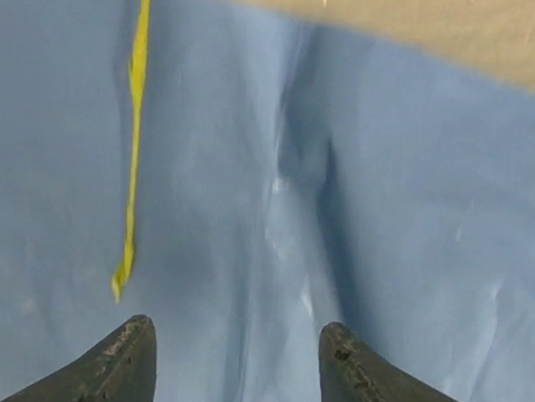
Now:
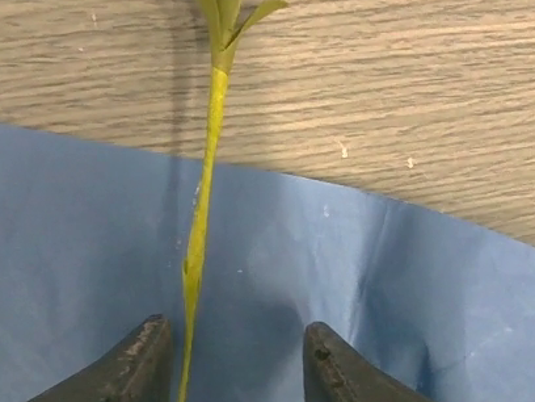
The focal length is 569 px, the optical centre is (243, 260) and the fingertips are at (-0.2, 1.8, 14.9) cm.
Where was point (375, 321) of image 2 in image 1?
[293, 126]
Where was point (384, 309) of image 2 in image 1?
[300, 112]
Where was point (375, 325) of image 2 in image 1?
[293, 129]
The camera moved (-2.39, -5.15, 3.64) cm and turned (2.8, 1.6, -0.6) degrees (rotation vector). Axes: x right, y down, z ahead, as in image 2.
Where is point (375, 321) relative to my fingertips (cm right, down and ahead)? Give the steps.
Match in image 1: (293, 126)
Lens distortion: small
Without the rotation = (293, 126) rotated by (-2.8, -1.6, 0.6) degrees = (278, 156)
Parallax in y = 156 − 321 = -165 px
Pixels from centre = 156 − 260 = -104 px
Depth = (focal length × move down − pixels from centre × move ahead) ÷ parallax = (569 × (-5.15) − (-104) × 3.64) ÷ (-165) = (-2930.35 − (-378.56)) ÷ (-165) = -2551.79 ÷ (-165) = 15.5 cm
Right of the camera = (x − centre x) × depth ÷ focal length = (375 − 243) × 15.5 ÷ 569 = 3.6 cm
Down from the camera = (y − centre y) × depth ÷ focal length = (321 − 260) × 15.5 ÷ 569 = 1.7 cm
Offset = (right, down, depth) − fingertips = (3.6, 1.7, 15.5) − (-0.2, 1.8, 14.9) = (3.8, -0.1, 0.6) cm
Between the fingers? maybe
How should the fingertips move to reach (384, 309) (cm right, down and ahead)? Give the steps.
Match in image 1: (300, 112)
Lens distortion: small
Without the rotation = (300, 112) rotated by (-2.8, -1.6, 0.6) degrees = (285, 142)
Parallax in y = 142 − 309 = -167 px
Pixels from centre = 142 − 260 = -118 px
Depth = (focal length × move down − pixels from centre × move ahead) ÷ parallax = (569 × (-5.15) − (-118) × 3.64) ÷ (-167) = (-2930.35 − (-429.52)) ÷ (-167) = -2500.83 ÷ (-167) = 15.0 cm
Right of the camera = (x − centre x) × depth ÷ focal length = (384 − 243) × 15.0 ÷ 569 = 3.7 cm
Down from the camera = (y − centre y) × depth ÷ focal length = (309 − 260) × 15.0 ÷ 569 = 1.3 cm
Offset = (right, down, depth) − fingertips = (3.7, 1.3, 15.0) − (-0.2, 1.8, 14.9) = (3.9, -0.5, 0.1) cm
Between the fingers? maybe
